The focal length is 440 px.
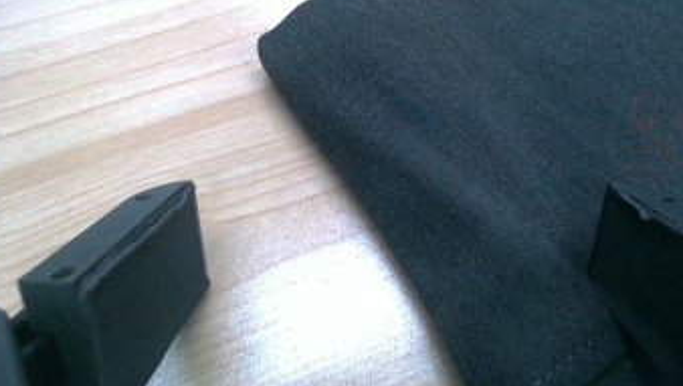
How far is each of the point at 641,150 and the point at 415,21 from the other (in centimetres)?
6.6

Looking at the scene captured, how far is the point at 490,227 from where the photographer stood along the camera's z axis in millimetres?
90

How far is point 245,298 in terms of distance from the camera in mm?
98

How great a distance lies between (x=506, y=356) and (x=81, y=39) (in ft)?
0.464

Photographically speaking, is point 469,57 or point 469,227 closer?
point 469,227

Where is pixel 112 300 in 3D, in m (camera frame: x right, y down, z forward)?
(-0.032, 0.015, 0.064)

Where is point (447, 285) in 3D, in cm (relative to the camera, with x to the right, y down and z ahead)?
(2.1, 1.9, 8.7)

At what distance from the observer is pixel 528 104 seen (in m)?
0.106

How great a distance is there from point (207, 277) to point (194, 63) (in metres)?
0.064

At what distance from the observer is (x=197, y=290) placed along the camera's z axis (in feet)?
0.298

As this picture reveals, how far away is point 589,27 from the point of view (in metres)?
0.116

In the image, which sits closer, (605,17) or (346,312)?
(346,312)

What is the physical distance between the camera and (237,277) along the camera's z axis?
0.328ft

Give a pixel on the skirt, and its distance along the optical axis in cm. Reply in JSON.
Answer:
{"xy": [465, 170], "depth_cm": 9.7}

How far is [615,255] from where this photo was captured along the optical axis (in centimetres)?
7.8

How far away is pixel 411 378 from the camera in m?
0.089

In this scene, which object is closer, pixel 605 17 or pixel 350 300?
pixel 350 300
